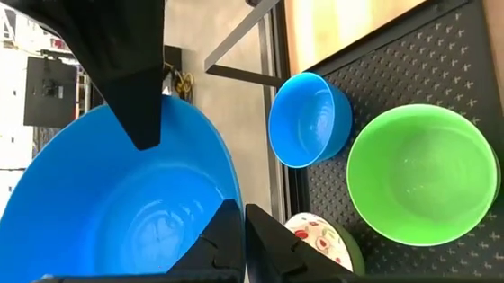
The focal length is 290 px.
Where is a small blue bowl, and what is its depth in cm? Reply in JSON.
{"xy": [309, 117], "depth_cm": 40.9}
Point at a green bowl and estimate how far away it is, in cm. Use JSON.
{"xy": [422, 172], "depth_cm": 27.6}
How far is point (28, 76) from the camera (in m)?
2.482
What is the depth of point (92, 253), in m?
0.158
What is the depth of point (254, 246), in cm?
8.3
